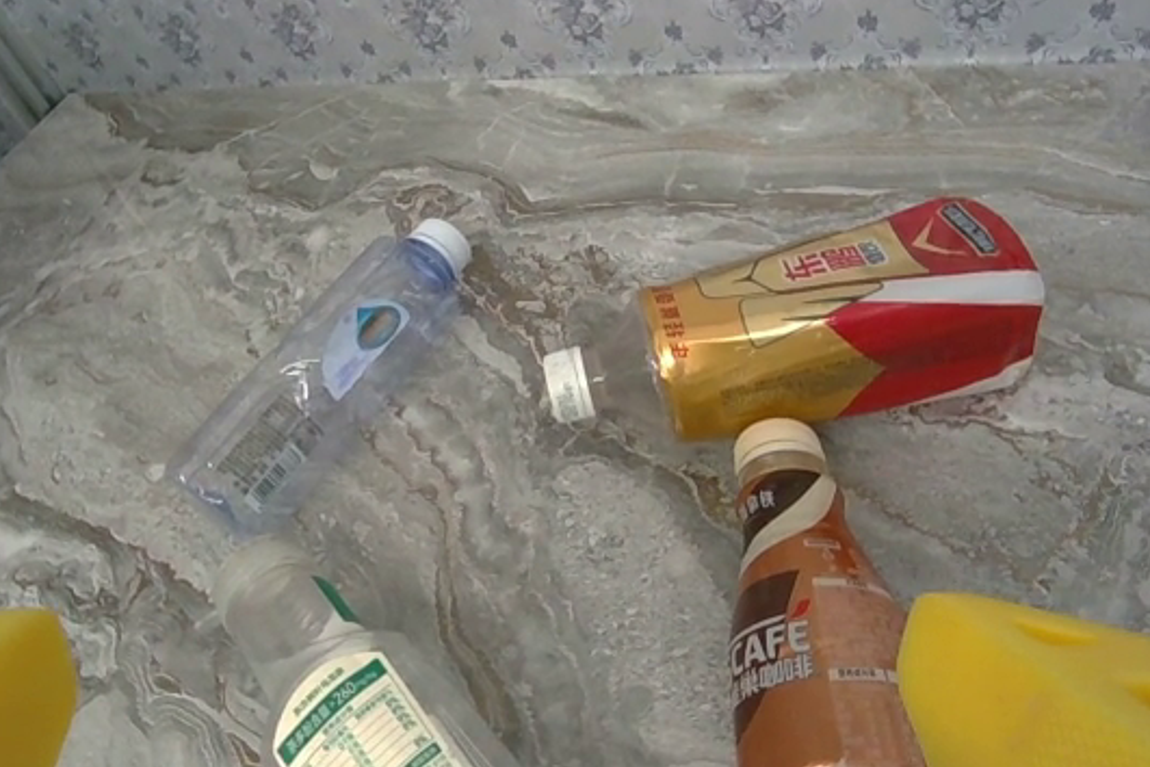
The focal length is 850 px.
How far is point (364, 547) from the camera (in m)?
0.37
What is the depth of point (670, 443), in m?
0.36
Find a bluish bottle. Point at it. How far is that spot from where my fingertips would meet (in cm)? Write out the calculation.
Where the fingertips would meet: pixel (486, 642), depth ≈ 9.3 cm
Bluish bottle: pixel (323, 384), depth ≈ 37.4 cm
Ahead = object depth − fingertip depth = 37.4 − 9.3 = 28.1 cm
Right of the fingertips ≈ -6.9 cm
Down from the fingertips ≈ -0.8 cm
Total distance = √(ahead² + right² + down²) = √(28.1² + (-6.9)² + (-0.8)²) = 28.9 cm
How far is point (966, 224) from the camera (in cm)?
31.7
